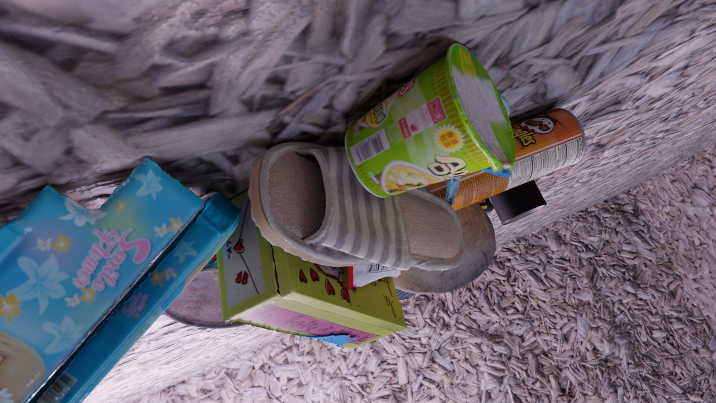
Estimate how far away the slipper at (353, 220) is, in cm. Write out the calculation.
Opposite edges: (248, 194), (459, 224)
Physical span across the line of sight ≈ 19.4 cm
Span in pixels = sqrt((459 - 248)^2 + (224 - 194)^2) = 213 px
Focal length ≈ 510 px
Depth = focal length * physical span / span in pixels = 510 * 19.4 / 213 = 46.5 cm
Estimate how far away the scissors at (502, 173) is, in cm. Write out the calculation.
Opposite edges: (508, 103), (445, 200)
Physical span across the line of sight ≈ 12.1 cm
Span in pixels = sqrt((508 - 445)^2 + (200 - 103)^2) = 116 px
Depth = focal length * physical span / span in pixels = 510 * 12.1 / 116 = 53.2 cm
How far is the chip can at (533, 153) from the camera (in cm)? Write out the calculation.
Opposite edges: (460, 181), (583, 131)
Physical span across the line of sight ≈ 16.2 cm
Span in pixels = sqrt((583 - 460)^2 + (181 - 131)^2) = 133 px
Depth = focal length * physical span / span in pixels = 510 * 16.2 / 133 = 62.1 cm
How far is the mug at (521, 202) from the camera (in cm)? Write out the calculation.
Opposite edges: (495, 212), (540, 191)
Physical span across the line of sight ≈ 8.4 cm
Span in pixels = sqrt((540 - 495)^2 + (212 - 191)^2) = 50 px
Depth = focal length * physical span / span in pixels = 510 * 8.4 / 50 = 85.7 cm
